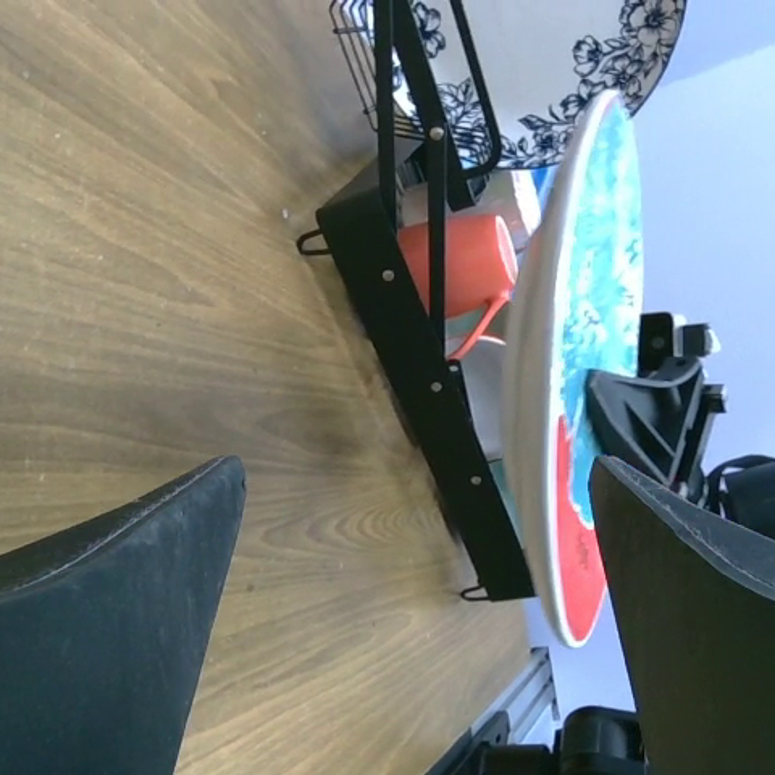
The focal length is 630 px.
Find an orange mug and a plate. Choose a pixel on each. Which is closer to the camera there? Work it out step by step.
Orange mug: pixel (478, 242), depth ≈ 47.2 cm
Plate: pixel (561, 302), depth ≈ 16.5 cm
Compare the depths: 16.5 < 47.2
Closer to the camera: plate
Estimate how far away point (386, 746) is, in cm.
42.7
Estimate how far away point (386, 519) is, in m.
0.496
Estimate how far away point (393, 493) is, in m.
0.517
